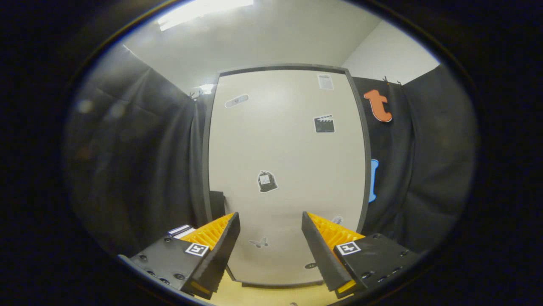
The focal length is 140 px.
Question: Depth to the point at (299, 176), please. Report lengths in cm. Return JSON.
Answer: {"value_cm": 25.3}

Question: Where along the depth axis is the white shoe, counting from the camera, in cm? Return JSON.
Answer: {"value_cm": null}

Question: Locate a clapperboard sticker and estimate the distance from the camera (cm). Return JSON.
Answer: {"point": [324, 123], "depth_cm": 25.5}

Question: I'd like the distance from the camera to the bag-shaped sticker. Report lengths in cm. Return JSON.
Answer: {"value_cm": 25.6}

